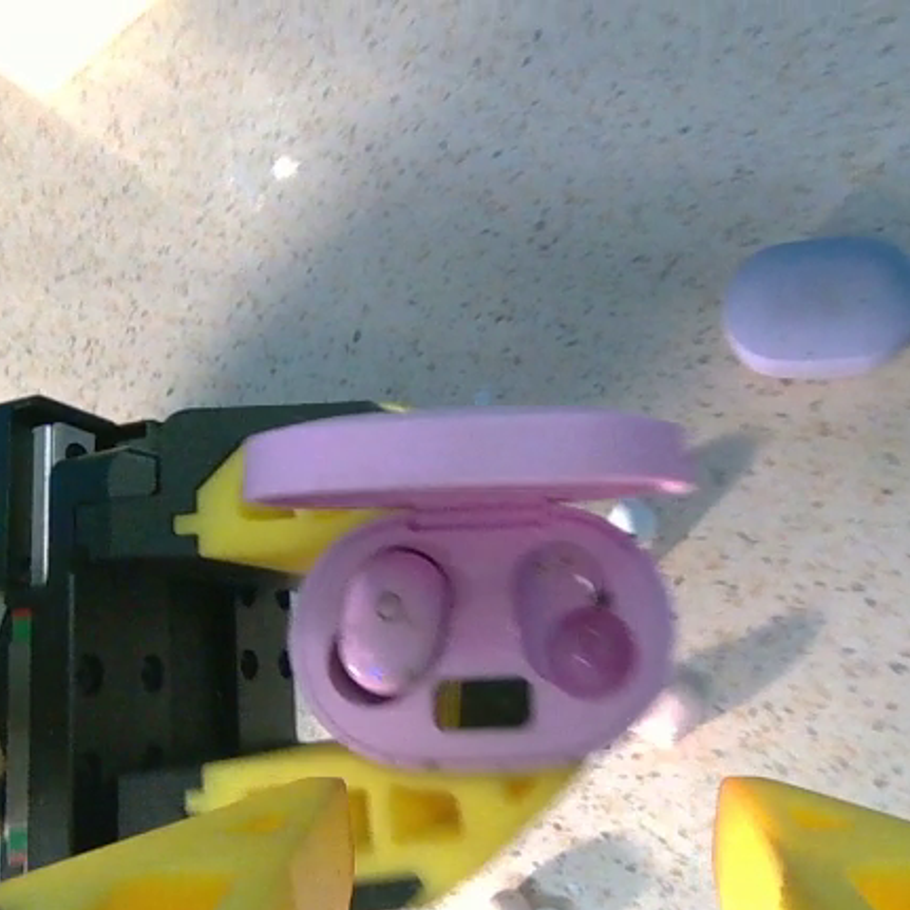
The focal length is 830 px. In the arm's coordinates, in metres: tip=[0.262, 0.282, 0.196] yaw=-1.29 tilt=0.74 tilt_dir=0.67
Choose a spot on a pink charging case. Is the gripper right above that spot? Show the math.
Pink charging case: pixel (476, 655)
Going straight down, the gripper lands at: (720, 742)
Offset right in the image ≈ -0.017 m
Offset up in the image ≈ 0.020 m
Image right, in the arm's axes = (cos(yaw), sin(yaw)) = (cos(-1.29), sin(-1.29)) = (0.277, -0.961)
Image up, in the arm's axes = (-sin(yaw), cos(yaw)) = (0.961, 0.277)
Move = offset right * image right + offset up * image up = -0.017 * (0.277, -0.961) + 0.020 * (0.961, 0.277) = (0.015, 0.022) m
Goal = tip + move = (0.262, 0.282) + (0.015, 0.022) = (0.277, 0.304) m
Length of the move = sqrt(0.015^2 + 0.022^2) = 0.027 m
Lined up (within 0.02 m)? 0.027 >= 0.02, so no
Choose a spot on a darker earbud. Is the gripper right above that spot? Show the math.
Darker earbud: pixel (393, 613)
Going straight down, the gripper lands at: (720, 742)
Offset right in the image ≈ -0.027 m
Offset up in the image ≈ 0.025 m
Image right, in the arm's axes = (cos(yaw), sin(yaw)) = (cos(-1.29), sin(-1.29)) = (0.277, -0.961)
Image up, in the arm's axes = (-sin(yaw), cos(yaw)) = (0.961, 0.277)
Move = offset right * image right + offset up * image up = -0.027 * (0.277, -0.961) + 0.025 * (0.961, 0.277) = (0.017, 0.033) m
Goal = tip + move = (0.262, 0.282) + (0.017, 0.033) = (0.279, 0.315) m
Length of the move = sqrt(0.017^2 + 0.033^2) = 0.037 m
Lined up (within 0.02 m)? 0.037 >= 0.02, so no
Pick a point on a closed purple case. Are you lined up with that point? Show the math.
Closed purple case: pixel (824, 307)
Going straight down, the gripper lands at: (720, 742)
Offset right in the image ≈ 0.041 m
Offset up in the image ≈ 0.129 m
Image right, in the arm's axes = (cos(yaw), sin(yaw)) = (cos(-1.29), sin(-1.29)) = (0.277, -0.961)
Image up, in the arm's axes = (-sin(yaw), cos(yaw)) = (0.961, 0.277)
Move = offset right * image right + offset up * image up = 0.041 * (0.277, -0.961) + 0.129 * (0.961, 0.277) = (0.135, -0.004) m
Goal = tip + move = (0.262, 0.282) + (0.135, -0.004) = (0.397, 0.278) m
Length of the move = sqrt(0.135^2 + (-0.004)^2) = 0.135 m
Lined up (within 0.02 m)? 0.135 >= 0.02, so no
